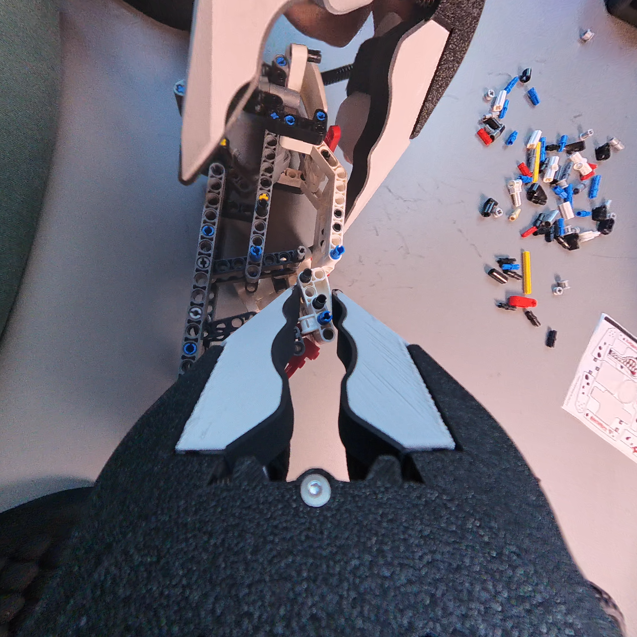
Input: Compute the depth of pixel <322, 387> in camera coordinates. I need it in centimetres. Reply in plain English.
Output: The depth of pixel <322, 387> is 20.1 cm.
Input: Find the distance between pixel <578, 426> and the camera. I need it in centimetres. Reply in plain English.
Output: In camera coordinates, pixel <578, 426> has a depth of 25.2 cm.
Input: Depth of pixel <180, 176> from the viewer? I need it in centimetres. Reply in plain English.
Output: Measured from the camera, pixel <180, 176> is 11.7 cm away.
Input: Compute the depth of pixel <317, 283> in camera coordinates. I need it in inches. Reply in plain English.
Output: Along the camera's viewing axis, pixel <317, 283> is 5.5 in out.
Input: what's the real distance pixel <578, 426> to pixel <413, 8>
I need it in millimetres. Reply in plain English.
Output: Straight-line distance, pixel <578, 426> to pixel <413, 8>: 341 mm.
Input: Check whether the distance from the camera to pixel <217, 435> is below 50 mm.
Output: No
